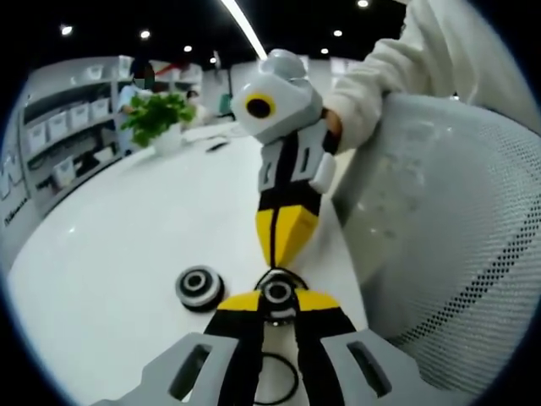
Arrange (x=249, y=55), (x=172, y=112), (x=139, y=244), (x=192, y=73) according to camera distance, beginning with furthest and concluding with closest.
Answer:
(x=249, y=55) > (x=192, y=73) > (x=172, y=112) > (x=139, y=244)

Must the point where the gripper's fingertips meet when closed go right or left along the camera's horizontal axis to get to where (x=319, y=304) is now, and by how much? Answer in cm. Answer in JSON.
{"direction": "right", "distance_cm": 2.1}

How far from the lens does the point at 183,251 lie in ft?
0.612

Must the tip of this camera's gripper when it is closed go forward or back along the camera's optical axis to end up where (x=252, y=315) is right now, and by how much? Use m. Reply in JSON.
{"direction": "back", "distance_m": 0.040}

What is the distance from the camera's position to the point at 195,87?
133.61 inches

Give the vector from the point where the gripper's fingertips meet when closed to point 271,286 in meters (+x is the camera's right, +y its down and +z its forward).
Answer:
(-0.006, 0.001, 0.012)

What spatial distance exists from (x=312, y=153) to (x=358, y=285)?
0.124 meters

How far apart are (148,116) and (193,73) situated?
13.375ft

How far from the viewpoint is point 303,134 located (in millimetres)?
158

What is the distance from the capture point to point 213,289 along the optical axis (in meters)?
0.127

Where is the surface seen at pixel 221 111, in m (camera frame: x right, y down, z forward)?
(-0.607, -1.083, 1.758)

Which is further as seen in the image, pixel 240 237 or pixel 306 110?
pixel 240 237

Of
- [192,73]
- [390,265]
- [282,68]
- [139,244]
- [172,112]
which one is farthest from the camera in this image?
[192,73]

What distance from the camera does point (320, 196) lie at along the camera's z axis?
0.464 ft

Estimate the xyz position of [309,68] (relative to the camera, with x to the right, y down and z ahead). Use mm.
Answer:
(938, -3762, 3731)

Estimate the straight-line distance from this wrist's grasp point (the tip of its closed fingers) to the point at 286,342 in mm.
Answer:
41

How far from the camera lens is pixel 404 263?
0.132m

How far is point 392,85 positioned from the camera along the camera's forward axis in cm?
18.0

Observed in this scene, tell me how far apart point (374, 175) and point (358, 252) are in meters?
0.102

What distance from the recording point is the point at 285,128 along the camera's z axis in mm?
163

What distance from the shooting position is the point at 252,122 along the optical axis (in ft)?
0.518

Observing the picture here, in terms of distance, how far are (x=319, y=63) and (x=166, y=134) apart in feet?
16.313

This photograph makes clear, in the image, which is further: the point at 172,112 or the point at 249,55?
the point at 249,55

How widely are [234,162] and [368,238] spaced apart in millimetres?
367

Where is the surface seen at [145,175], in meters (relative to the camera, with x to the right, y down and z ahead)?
(-0.406, -0.101, 0.455)

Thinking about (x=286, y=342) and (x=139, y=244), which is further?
(x=139, y=244)

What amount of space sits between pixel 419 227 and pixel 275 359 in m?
0.163
